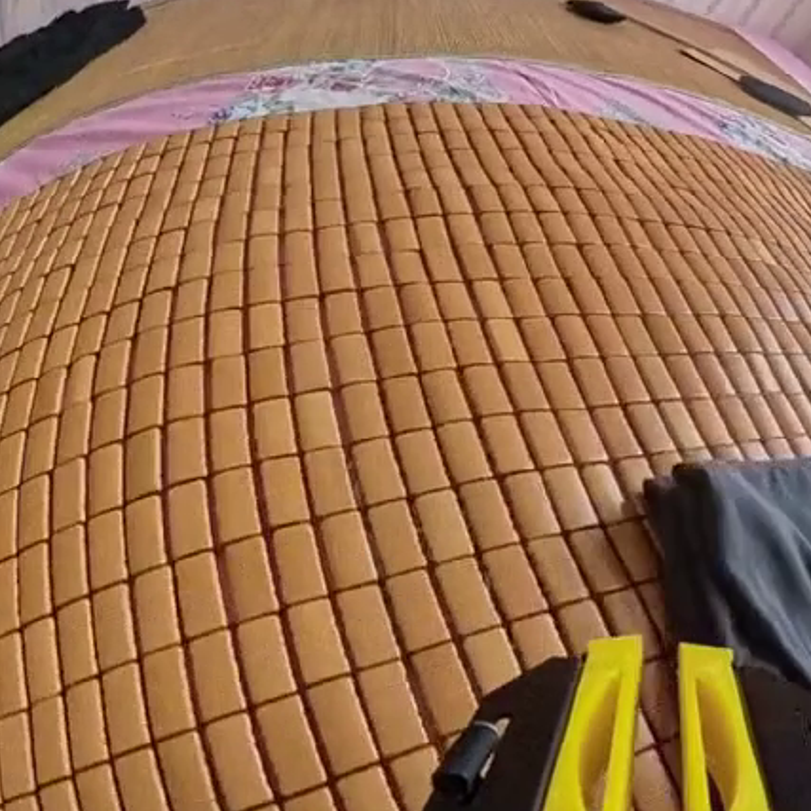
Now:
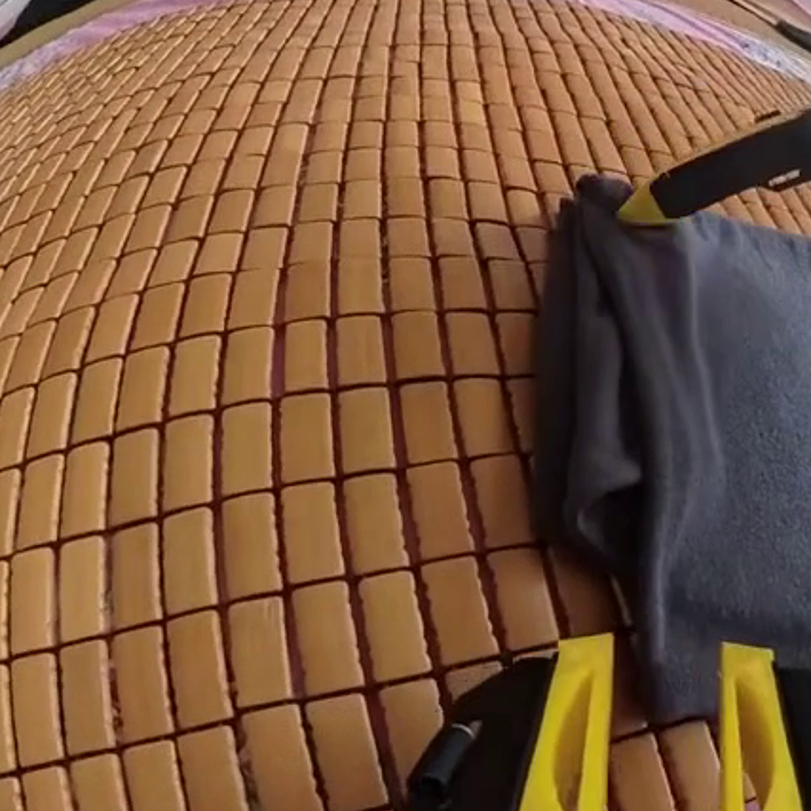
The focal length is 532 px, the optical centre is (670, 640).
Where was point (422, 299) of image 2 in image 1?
hidden
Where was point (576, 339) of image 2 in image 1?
hidden
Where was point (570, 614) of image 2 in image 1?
out of view
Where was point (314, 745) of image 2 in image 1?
out of view
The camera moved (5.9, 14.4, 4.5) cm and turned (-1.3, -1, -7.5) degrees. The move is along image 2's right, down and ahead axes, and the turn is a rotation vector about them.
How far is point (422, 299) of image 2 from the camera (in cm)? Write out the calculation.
Same point in image 1: hidden, so can't triangulate
Depth ≈ 17.6 cm
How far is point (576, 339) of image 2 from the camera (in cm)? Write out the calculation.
Same point in image 1: hidden, so can't triangulate
Depth ≈ 19.7 cm
